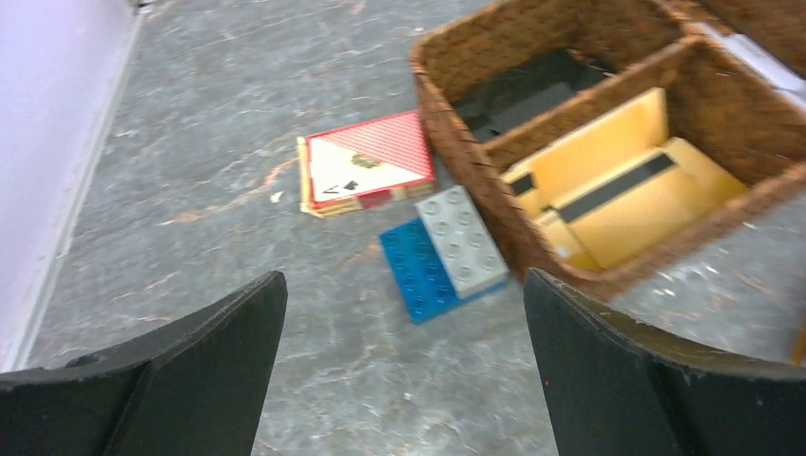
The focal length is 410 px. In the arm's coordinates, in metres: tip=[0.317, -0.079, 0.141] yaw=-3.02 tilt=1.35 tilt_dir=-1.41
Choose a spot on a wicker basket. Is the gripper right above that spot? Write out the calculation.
Wicker basket: pixel (731, 116)
Spot straight below the gripper: (436, 347)
Error right in the image ≈ 0.185 m
Error up in the image ≈ 0.117 m
Image right, in the arm's axes = (cos(yaw), sin(yaw)) = (cos(-3.02), sin(-3.02)) = (-0.993, -0.121)
Image up, in the arm's axes = (-sin(yaw), cos(yaw)) = (0.121, -0.993)
Move = error right × image right + error up × image up = 0.185 × (-0.993, -0.121) + 0.117 × (0.121, -0.993) = (-0.170, -0.139) m
Goal = tip + move = (0.317, -0.079) + (-0.170, -0.139) = (0.147, -0.218) m
Length of the move = √((-0.170)² + (-0.139)²) = 0.220 m
Lined up (within 0.02 m)? 0.220 ≥ 0.02, so no
